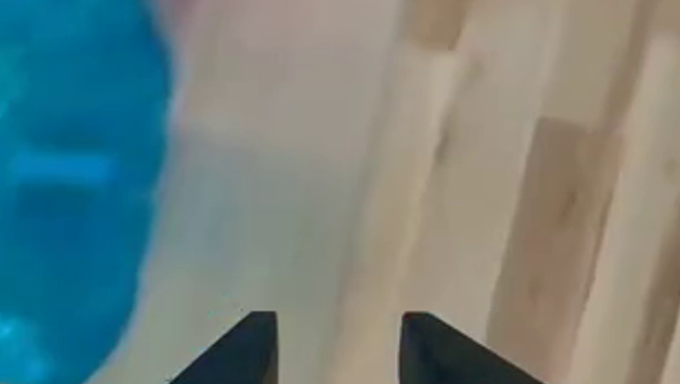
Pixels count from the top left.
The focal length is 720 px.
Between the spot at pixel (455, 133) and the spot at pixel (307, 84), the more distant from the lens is the spot at pixel (455, 133).
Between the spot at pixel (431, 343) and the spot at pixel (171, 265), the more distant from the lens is the spot at pixel (171, 265).
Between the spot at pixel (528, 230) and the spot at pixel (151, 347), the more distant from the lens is the spot at pixel (528, 230).
